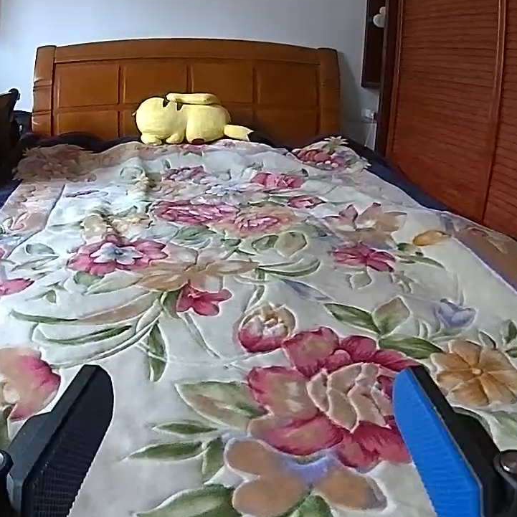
> To centre the yellow plush toy in view, should the wrist camera pan left or right?
(A) right
(B) left
B
> Does the yellow plush toy lie within pixel columns 0 to width / 2?
(A) no
(B) yes
B
